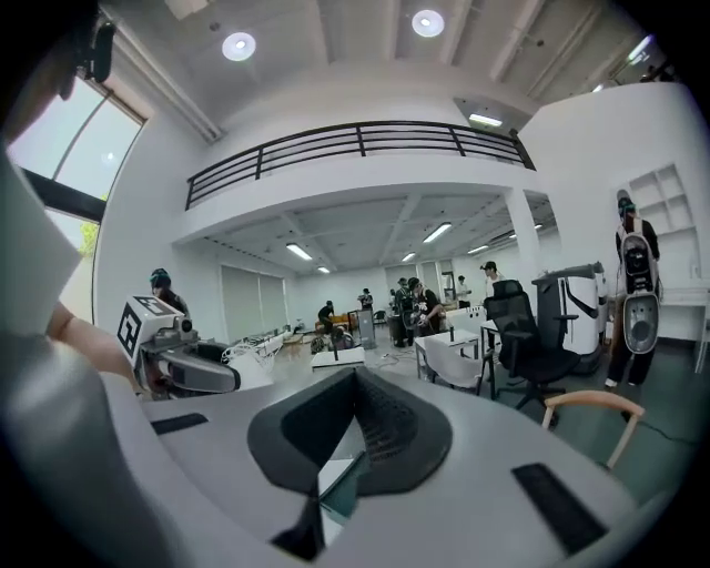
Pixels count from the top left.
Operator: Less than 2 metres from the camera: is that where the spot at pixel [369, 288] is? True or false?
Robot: false
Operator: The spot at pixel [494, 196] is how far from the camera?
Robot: 2.42 metres
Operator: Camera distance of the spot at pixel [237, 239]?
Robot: 2.97 metres
